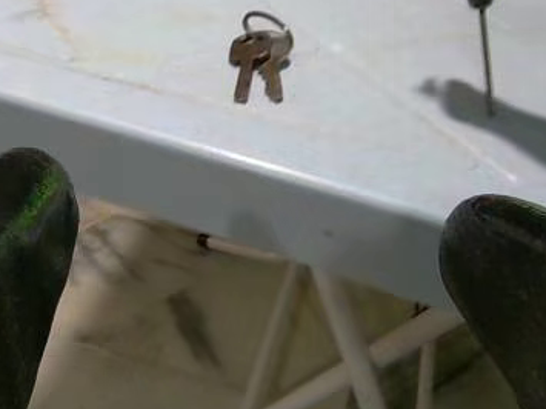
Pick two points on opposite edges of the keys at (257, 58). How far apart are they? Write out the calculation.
True span ~ 2.8 cm
Edge pixels: (230, 53), (288, 65)
Apparent span = sqrt((288 - 230)**2 + (65 - 53)**2) = 59 px
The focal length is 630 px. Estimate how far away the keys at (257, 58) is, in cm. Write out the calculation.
Depth = focal length * true span / apparent span = 630 * 2.8 / 59 = 29.9 cm
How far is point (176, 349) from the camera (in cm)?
95.2
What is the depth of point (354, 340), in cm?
52.4
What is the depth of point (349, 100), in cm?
27.2
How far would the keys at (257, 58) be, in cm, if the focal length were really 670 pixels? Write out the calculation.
Depth = focal length * true span / apparent span = 670 * 2.8 / 59 = 31.8 cm
